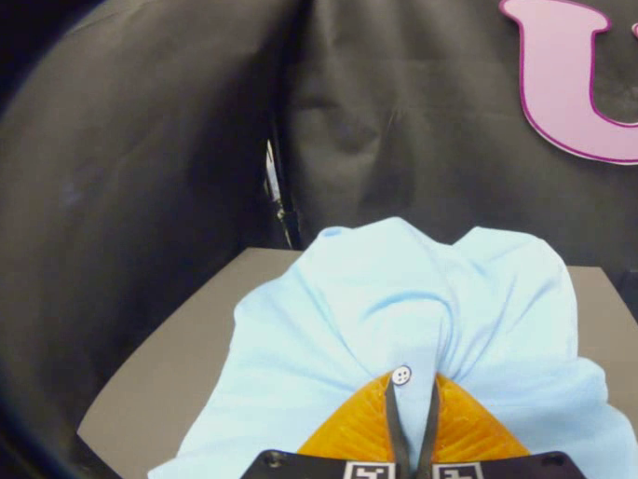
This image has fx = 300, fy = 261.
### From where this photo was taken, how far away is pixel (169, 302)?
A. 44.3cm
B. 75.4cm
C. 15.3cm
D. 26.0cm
D.

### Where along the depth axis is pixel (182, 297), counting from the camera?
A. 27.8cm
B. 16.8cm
A.

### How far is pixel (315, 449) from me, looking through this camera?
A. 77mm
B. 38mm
A.

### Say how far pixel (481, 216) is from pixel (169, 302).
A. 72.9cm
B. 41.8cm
B.

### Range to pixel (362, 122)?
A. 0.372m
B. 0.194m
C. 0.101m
A.

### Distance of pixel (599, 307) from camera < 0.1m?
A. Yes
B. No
B.

